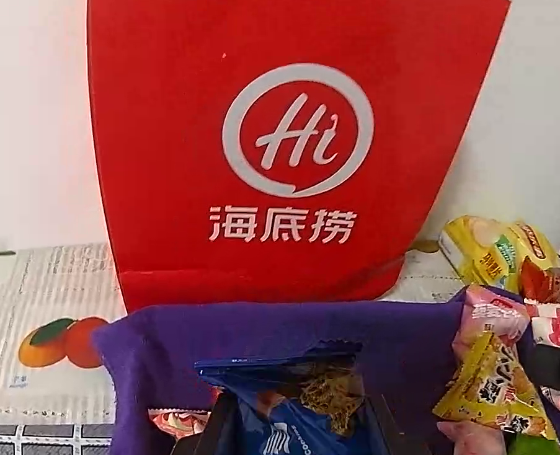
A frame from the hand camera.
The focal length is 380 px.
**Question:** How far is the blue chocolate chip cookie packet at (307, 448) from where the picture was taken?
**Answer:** 89 mm

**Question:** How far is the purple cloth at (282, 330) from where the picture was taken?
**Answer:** 255 mm

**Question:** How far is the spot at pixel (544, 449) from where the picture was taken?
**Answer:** 171 mm

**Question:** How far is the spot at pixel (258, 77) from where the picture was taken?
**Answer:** 183 mm

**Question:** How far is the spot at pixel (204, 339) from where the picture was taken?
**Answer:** 241 mm

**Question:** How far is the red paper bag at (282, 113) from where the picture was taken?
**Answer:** 198 mm

